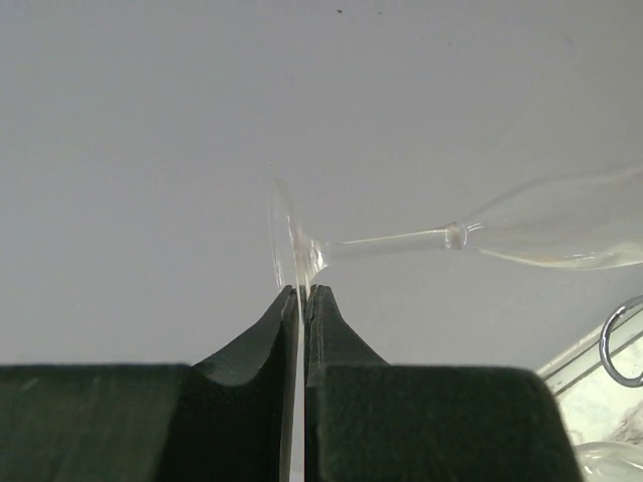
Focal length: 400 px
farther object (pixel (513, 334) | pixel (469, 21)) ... pixel (513, 334)
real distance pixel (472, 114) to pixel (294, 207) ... 182 mm
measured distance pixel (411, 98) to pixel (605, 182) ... 232 mm
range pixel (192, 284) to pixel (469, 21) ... 353 mm
